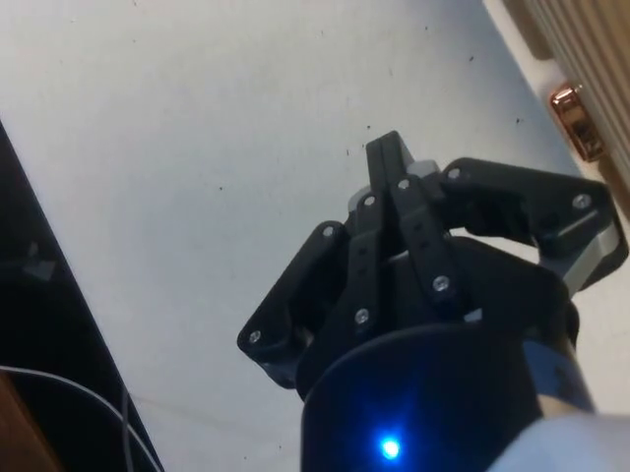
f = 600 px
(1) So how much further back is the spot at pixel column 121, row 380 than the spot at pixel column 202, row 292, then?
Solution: 114 millimetres
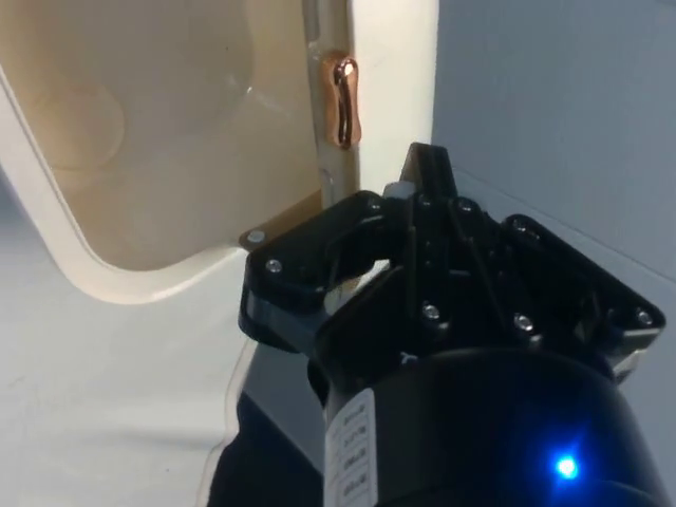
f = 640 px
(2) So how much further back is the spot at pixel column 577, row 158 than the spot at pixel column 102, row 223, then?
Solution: 591 millimetres
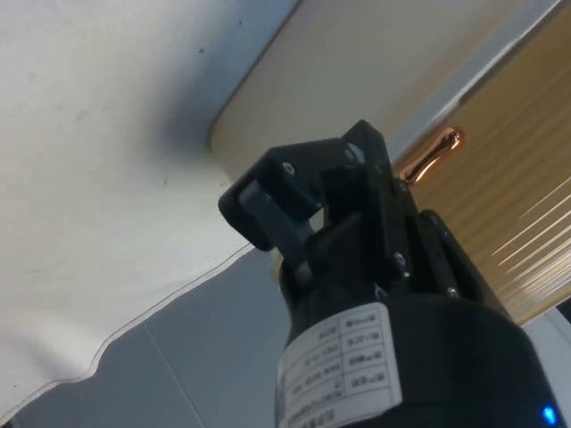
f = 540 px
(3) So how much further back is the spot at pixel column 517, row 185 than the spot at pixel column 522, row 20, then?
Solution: 43 millimetres
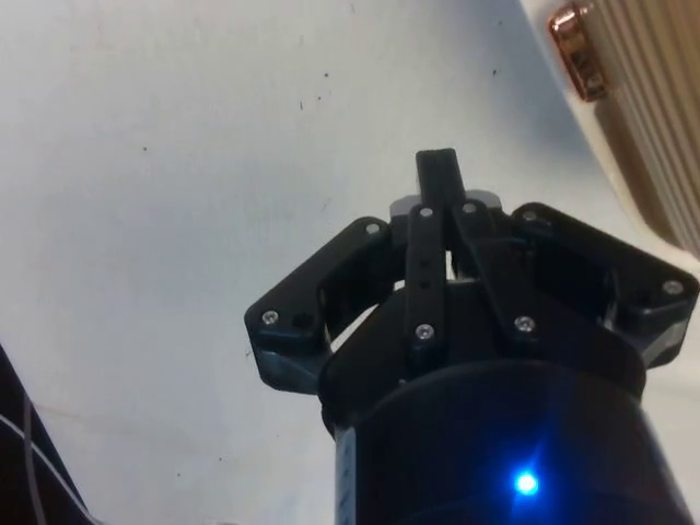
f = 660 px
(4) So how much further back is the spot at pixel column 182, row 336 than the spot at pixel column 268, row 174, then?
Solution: 113 millimetres
